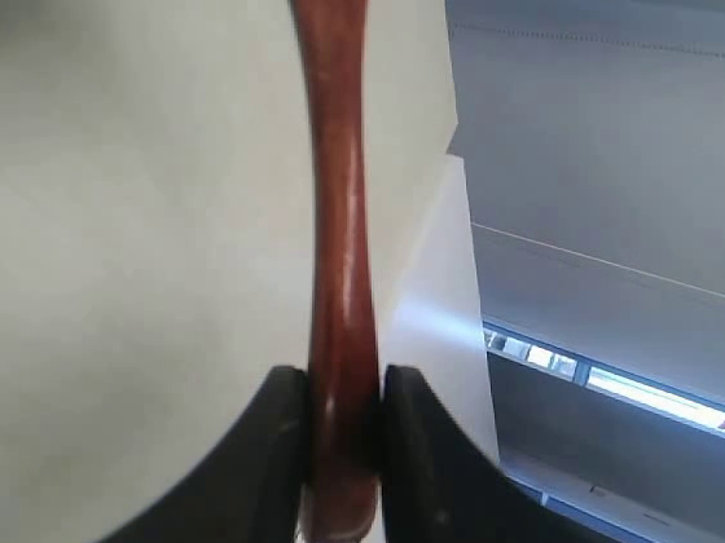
Seen from the camera, the point at column 524, row 110 lies at a depth of 111.0 centimetres.
Along the camera's viewing axis, the spoon at column 339, row 217 is 10.2 centimetres out.
The depth of the point at column 509, row 71 is 103.6 centimetres.
The point at column 65, row 157 has a depth from the camera of 20.5 centimetres.
